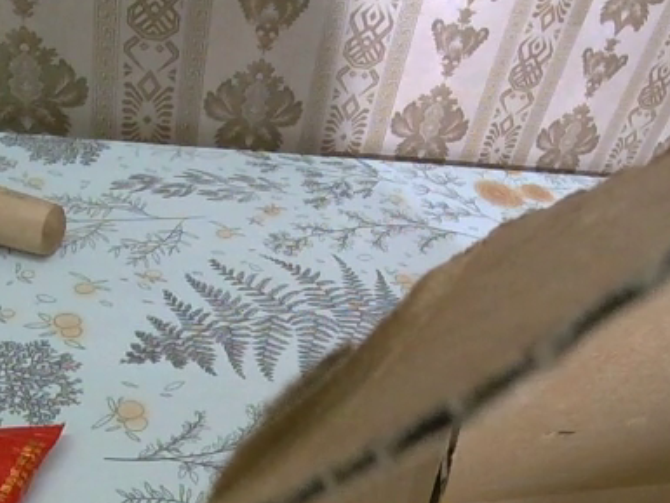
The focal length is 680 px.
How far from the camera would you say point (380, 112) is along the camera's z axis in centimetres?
52.2

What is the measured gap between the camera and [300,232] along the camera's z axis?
41.9cm

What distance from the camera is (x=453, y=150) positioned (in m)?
0.56

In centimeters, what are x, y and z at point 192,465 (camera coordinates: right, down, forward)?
(-5.5, 8.4, 26.6)

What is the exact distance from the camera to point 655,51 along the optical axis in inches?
22.22

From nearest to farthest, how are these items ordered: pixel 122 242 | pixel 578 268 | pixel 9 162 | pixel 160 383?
pixel 578 268, pixel 160 383, pixel 122 242, pixel 9 162

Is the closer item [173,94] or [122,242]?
[122,242]

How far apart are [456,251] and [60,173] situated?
246mm

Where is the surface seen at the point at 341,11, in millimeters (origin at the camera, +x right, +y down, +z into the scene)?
(6, -161, 467)

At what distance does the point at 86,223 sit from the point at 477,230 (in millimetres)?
251

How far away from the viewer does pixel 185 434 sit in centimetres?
27.8

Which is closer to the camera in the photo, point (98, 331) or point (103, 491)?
point (103, 491)

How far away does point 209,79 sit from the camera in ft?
1.54

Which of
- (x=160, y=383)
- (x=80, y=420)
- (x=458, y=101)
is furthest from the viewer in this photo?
(x=458, y=101)

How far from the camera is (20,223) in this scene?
13.13 inches

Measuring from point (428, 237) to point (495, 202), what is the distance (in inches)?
3.66

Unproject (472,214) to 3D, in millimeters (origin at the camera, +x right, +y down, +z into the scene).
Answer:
(101, -26, 490)

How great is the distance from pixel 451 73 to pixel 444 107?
27 mm

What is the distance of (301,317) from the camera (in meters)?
0.35

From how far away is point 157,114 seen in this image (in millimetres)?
473

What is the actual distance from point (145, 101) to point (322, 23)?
129mm

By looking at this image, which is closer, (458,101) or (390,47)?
(390,47)

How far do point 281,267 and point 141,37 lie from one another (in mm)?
176
